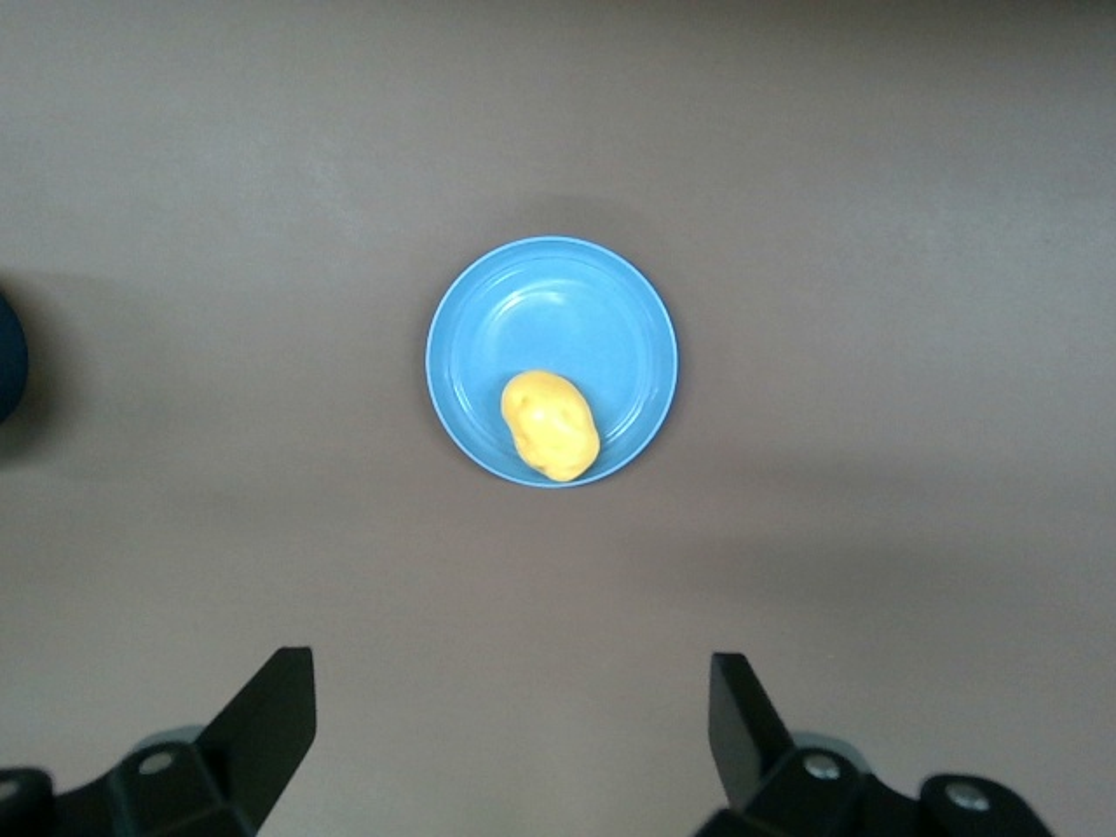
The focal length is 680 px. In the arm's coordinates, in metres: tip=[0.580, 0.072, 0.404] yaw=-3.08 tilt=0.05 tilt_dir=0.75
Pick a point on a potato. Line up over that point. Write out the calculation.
Potato: pixel (550, 424)
Where the gripper would land: (563, 427)
Error right in the image ≈ -0.010 m
Error up in the image ≈ 0.003 m
Image right, in the arm's axes = (cos(yaw), sin(yaw)) = (cos(-3.08), sin(-3.08)) = (-0.998, -0.062)
Image up, in the arm's axes = (-sin(yaw), cos(yaw)) = (0.062, -0.998)
Move = error right * image right + error up * image up = -0.010 * (-0.998, -0.062) + 0.003 * (0.062, -0.998) = (0.010, -0.002) m
Target = tip + move = (0.580, 0.072) + (0.010, -0.002) = (0.590, 0.070) m
Distance to move = sqrt(0.010^2 + (-0.002)^2) = 0.010 m
Already lined up (within 0.02 m)? 0.010 < 0.02, so yes
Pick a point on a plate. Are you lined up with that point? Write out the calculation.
Plate: pixel (558, 306)
Where the gripper would land: (563, 427)
Error right in the image ≈ -0.003 m
Error up in the image ≈ 0.094 m
Image right, in the arm's axes = (cos(yaw), sin(yaw)) = (cos(-3.08), sin(-3.08)) = (-0.998, -0.062)
Image up, in the arm's axes = (-sin(yaw), cos(yaw)) = (0.062, -0.998)
Move = error right * image right + error up * image up = -0.003 * (-0.998, -0.062) + 0.094 * (0.062, -0.998) = (0.009, -0.094) m
Target = tip + move = (0.580, 0.072) + (0.009, -0.094) = (0.589, -0.022) m
Distance to move = sqrt(0.009^2 + (-0.094)^2) = 0.094 m
Lined up (within 0.02 m)? 0.094 >= 0.02, so no
